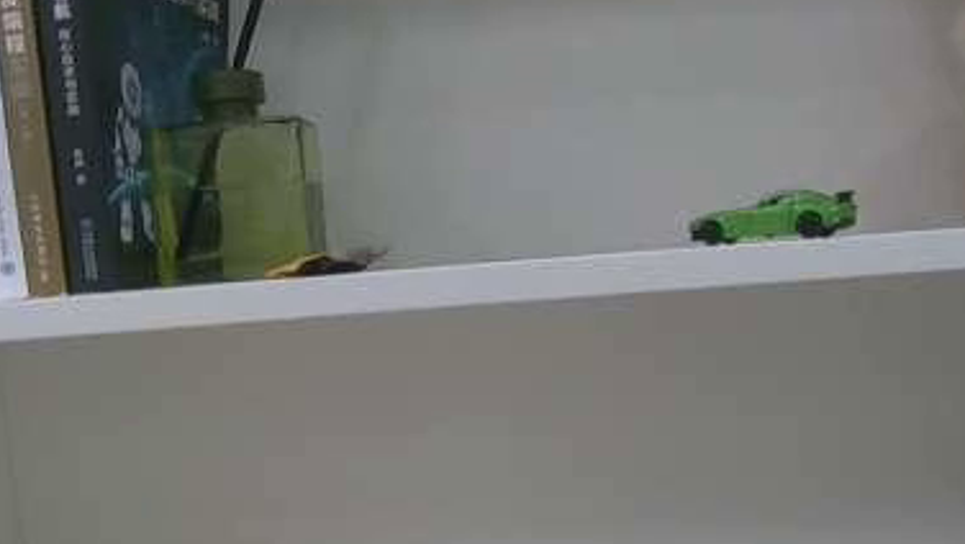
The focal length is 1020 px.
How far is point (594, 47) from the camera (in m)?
0.669
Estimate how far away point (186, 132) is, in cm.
56.5
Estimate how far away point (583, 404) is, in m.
0.703
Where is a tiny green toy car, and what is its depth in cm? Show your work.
Position in the image: (776, 219)
Endpoints: (691, 222), (854, 210)
Size in the image = √((854 − 691)² + (222 − 210)²) = 163 px
Real size ≈ 8.0 cm
Distance from the camera = focal length × real size ÷ size in the image = 1020 × 8.0 ÷ 163 = 50.1 cm
